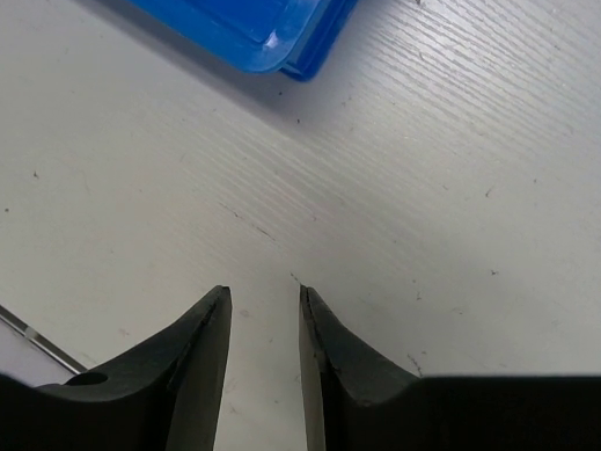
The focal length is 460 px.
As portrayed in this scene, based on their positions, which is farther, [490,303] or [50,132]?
[50,132]

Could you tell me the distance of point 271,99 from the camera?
24.0 cm

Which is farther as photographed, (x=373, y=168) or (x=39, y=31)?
(x=39, y=31)

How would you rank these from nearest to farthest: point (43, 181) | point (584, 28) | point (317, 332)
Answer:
1. point (317, 332)
2. point (584, 28)
3. point (43, 181)

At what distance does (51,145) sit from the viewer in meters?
0.271

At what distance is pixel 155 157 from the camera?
25.9 centimetres

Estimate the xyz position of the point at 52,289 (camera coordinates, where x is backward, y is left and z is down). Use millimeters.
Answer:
(-293, 166, 43)

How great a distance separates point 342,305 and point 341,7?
15.1 cm

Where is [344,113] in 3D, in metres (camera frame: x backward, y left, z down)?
(-0.234, -0.022, -0.057)

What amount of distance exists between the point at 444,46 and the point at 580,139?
77mm

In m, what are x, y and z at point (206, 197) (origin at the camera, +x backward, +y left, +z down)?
(-0.258, 0.054, -0.016)

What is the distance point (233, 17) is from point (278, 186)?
0.290 ft

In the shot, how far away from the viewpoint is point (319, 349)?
94 mm

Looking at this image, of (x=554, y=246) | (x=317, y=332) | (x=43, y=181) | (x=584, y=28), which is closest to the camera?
(x=317, y=332)

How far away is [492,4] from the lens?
21.2cm

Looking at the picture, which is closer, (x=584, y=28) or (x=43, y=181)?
(x=584, y=28)

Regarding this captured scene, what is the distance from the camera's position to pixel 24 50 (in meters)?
0.261

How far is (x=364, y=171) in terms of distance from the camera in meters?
0.238

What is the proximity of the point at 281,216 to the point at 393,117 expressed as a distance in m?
0.077

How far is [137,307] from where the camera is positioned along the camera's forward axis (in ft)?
0.929

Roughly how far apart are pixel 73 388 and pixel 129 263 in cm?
22.5

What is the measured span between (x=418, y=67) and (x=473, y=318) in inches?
5.17

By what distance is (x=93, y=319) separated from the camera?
292mm
